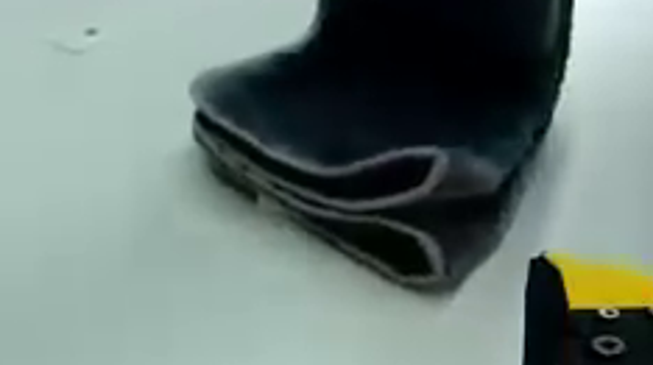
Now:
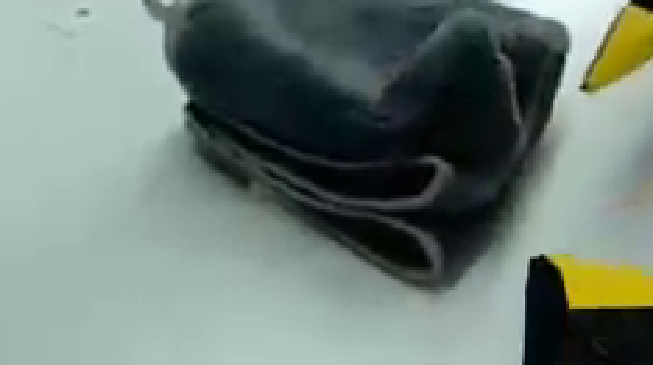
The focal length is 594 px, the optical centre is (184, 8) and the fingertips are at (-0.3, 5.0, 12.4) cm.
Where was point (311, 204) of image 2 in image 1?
[316, 214]
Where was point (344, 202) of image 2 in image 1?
[348, 207]
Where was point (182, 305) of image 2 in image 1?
[191, 313]
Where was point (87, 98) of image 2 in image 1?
[97, 115]
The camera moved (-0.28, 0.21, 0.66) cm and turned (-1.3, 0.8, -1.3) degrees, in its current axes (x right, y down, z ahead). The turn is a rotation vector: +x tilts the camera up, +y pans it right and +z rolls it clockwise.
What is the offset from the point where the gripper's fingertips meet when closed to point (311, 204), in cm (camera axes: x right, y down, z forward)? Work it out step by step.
Same point in image 1: (316, 214)
Lens distortion: too large to triangulate
Depth by eye ≈ 24.6 cm
Right of the camera ≈ 5.6 cm
Down from the camera ≈ 8.6 cm
Offset = (right, down, depth) - fingertips = (5.6, 8.6, 24.6) - (-0.3, 5.0, 12.4) = (5.9, 3.6, 12.2) cm
Between the fingers? no
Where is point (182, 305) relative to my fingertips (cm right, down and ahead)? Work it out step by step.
Same point in image 1: (191, 313)
Lens distortion: too large to triangulate
Depth by eye ≈ 21.2 cm
Right of the camera ≈ -0.1 cm
Down from the camera ≈ 11.6 cm
Offset = (right, down, depth) - fingertips = (-0.1, 11.6, 21.2) - (-0.3, 5.0, 12.4) = (0.2, 6.6, 8.8) cm
Between the fingers? no
